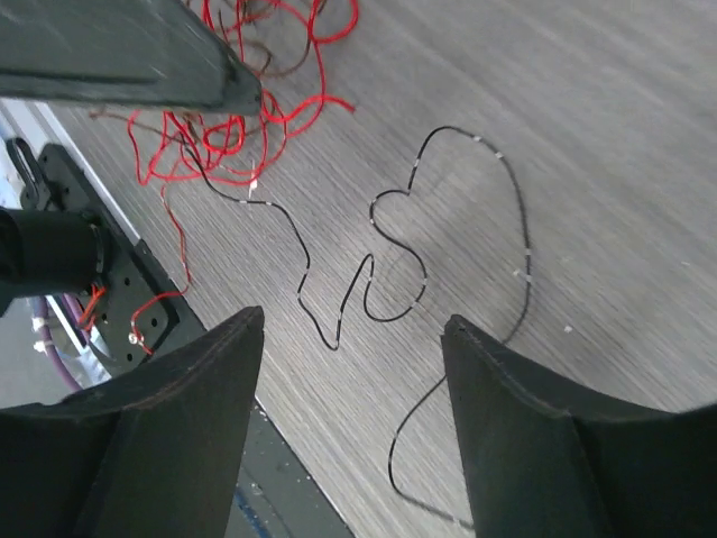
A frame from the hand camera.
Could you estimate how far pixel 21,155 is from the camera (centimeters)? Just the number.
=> 38.4
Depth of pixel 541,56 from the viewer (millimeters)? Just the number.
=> 200
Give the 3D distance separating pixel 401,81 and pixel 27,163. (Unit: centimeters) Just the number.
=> 34.4
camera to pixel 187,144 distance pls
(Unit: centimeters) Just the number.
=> 30.1
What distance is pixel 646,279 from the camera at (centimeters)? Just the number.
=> 18.6
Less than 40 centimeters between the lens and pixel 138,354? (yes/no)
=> yes
